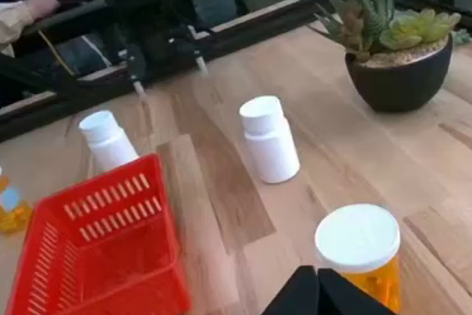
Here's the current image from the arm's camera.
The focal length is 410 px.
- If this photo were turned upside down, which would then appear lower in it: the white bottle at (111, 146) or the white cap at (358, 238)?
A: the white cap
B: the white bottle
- B
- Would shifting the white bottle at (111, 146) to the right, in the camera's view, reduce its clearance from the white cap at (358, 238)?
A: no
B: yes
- B
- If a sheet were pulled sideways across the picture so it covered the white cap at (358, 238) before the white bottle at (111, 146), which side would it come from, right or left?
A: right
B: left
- A
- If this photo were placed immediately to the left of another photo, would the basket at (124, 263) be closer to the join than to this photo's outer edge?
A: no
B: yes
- A
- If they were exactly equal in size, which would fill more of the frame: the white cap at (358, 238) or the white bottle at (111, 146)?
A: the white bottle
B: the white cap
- B
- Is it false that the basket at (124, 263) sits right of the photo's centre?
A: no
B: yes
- B
